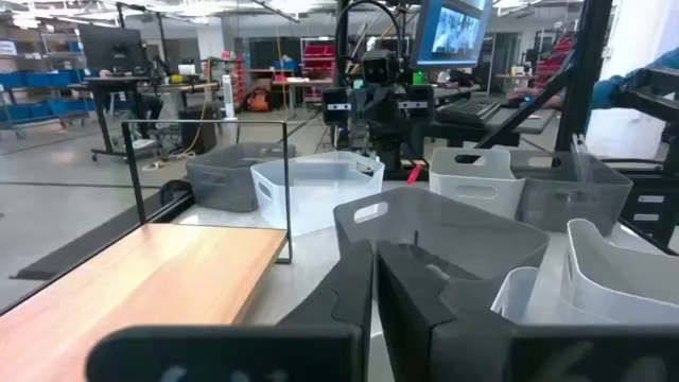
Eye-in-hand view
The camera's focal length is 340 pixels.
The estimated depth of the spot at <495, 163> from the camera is 1.9 feet.
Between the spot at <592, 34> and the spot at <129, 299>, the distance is 2.6 feet.
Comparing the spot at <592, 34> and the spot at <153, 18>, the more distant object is the spot at <153, 18>.
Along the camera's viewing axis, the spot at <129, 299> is 1.0 feet out.
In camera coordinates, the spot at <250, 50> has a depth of 11.7 feet.
